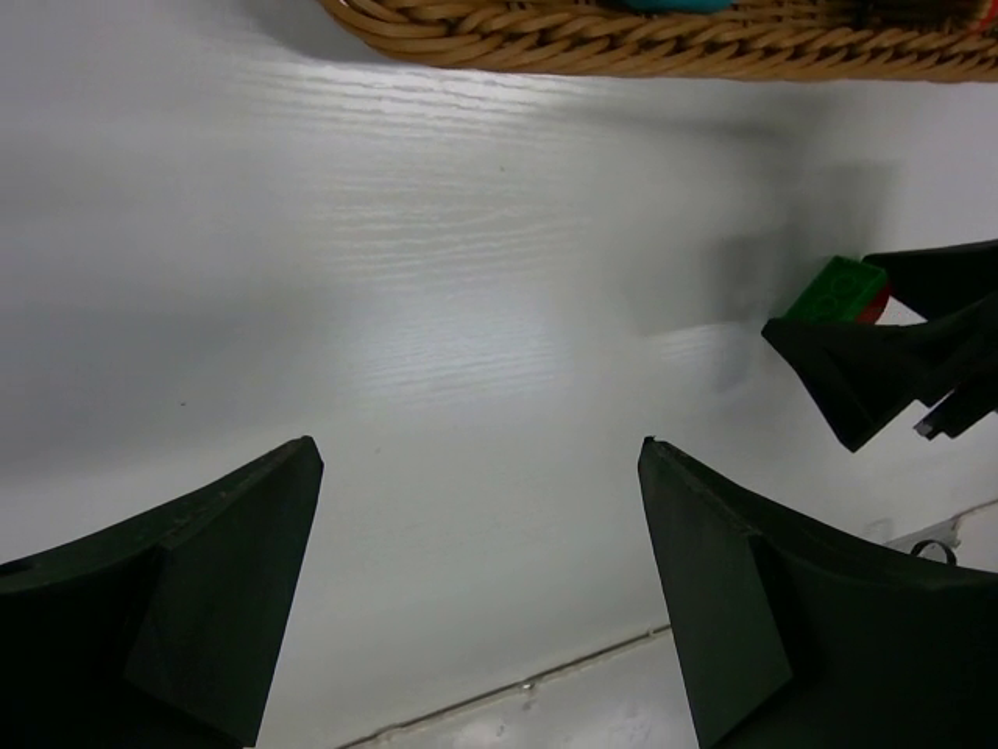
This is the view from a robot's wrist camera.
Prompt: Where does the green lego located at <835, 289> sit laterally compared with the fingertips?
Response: I'd say 0.20 meters to the right.

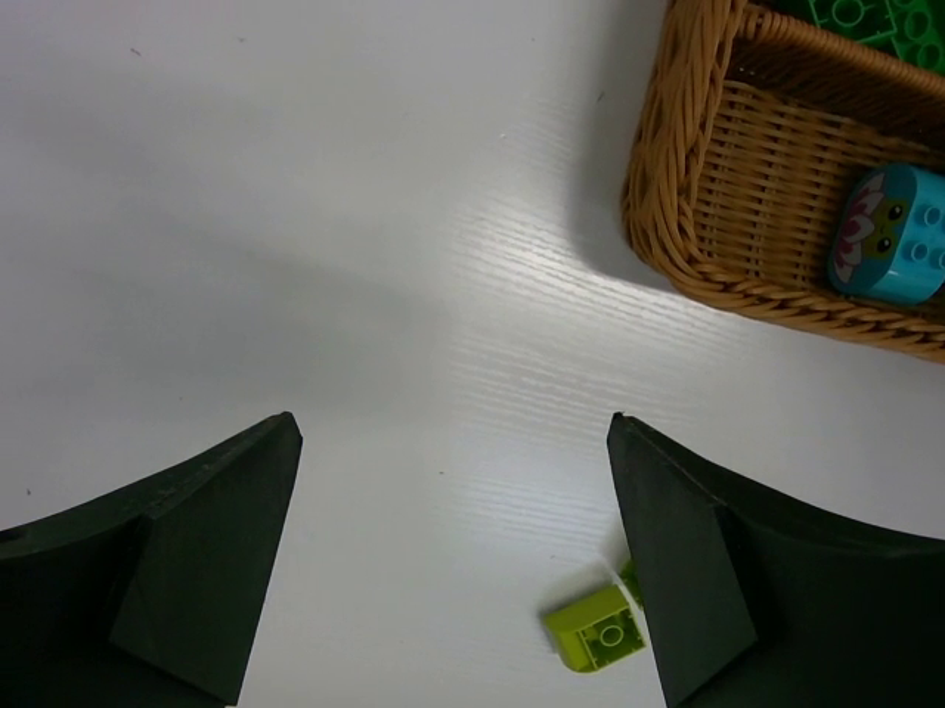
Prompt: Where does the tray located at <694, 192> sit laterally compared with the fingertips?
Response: I'd say 0.09 meters to the right.

